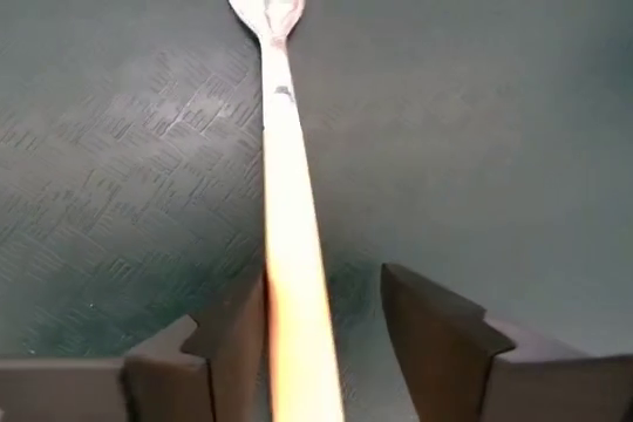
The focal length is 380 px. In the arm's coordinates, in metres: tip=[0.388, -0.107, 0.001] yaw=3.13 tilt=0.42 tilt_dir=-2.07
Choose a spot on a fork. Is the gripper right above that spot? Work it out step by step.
Fork: pixel (287, 223)
Spot straight below the gripper: (319, 281)
Error right in the image ≈ -0.012 m
Error up in the image ≈ 0.017 m
Image right, in the arm's axes = (cos(yaw), sin(yaw)) = (cos(3.13), sin(3.13)) = (-1.000, 0.012)
Image up, in the arm's axes = (-sin(yaw), cos(yaw)) = (-0.012, -1.000)
Move = error right × image right + error up × image up = -0.012 × (-1.000, 0.012) + 0.017 × (-0.012, -1.000) = (0.012, -0.017) m
New position = tip + move = (0.388, -0.107) + (0.012, -0.017) = (0.400, -0.124) m
Distance to move = √(0.012² + (-0.017)²) = 0.021 m
Lined up (within 0.02 m)? 0.021 ≥ 0.02, so no
